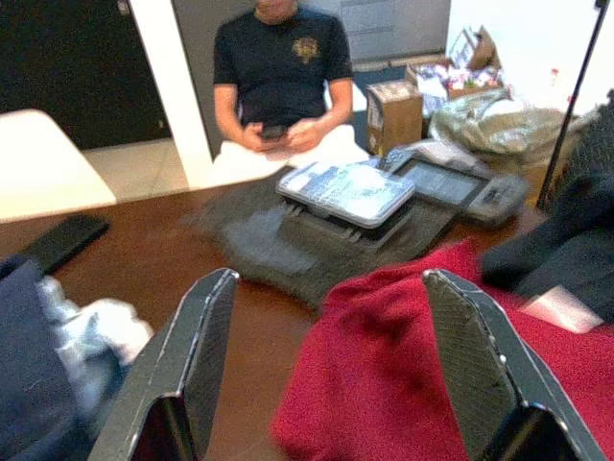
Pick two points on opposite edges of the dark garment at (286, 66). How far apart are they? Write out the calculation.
Actual size ≈ 42.1 cm
Opposite edges: (215, 72), (349, 62)
Apparent size = √((349 − 215)² + (72 − 62)²) = 134 px
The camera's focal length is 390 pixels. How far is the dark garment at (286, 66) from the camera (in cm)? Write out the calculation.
Distance from the camera = focal length × actual size / apparent size = 390 × 42.1 / 134 = 122.5 cm
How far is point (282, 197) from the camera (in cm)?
50.4
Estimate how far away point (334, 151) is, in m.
1.088
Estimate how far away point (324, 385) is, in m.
0.289
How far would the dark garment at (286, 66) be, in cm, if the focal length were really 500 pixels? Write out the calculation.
Distance from the camera = focal length × actual size / apparent size = 500 × 42.1 / 134 = 157.1 cm
